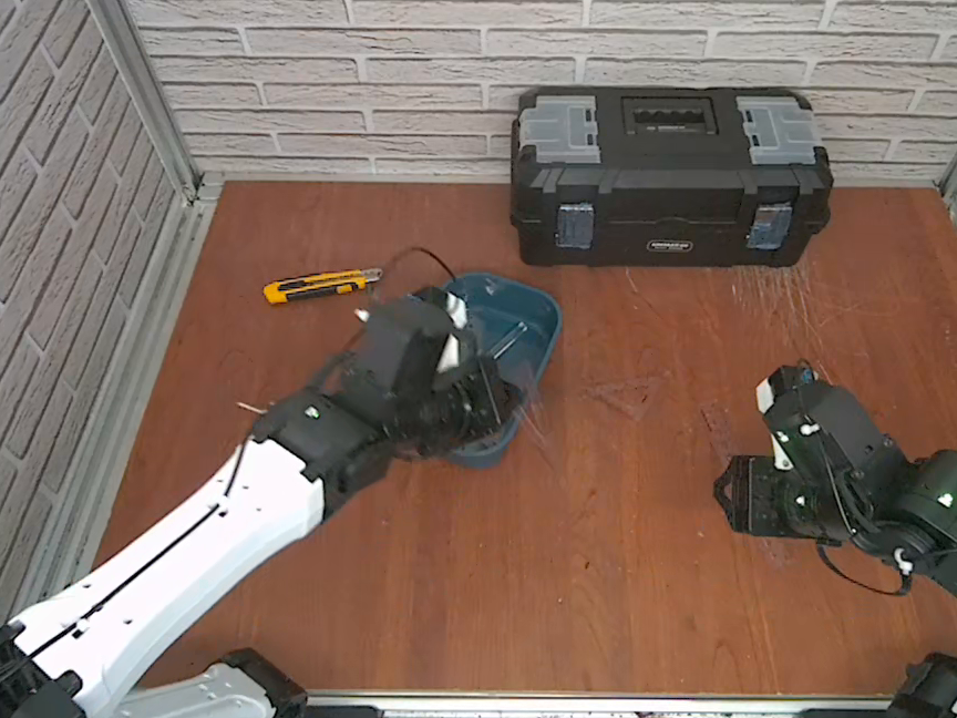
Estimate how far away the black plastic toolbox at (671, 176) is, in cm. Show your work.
Endpoints: (671, 85), (671, 268)
Real size ≈ 24.9 cm
Size in pixels = 268 − 85 = 183 px
Focal length ≈ 800 px
Depth = focal length × real size / size in pixels = 800 × 24.9 / 183 = 108.9 cm
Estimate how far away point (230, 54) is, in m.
1.098
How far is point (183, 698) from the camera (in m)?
0.577
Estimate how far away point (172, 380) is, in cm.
101.8
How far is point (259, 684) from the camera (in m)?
0.655
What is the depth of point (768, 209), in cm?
102.0
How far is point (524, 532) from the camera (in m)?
0.896
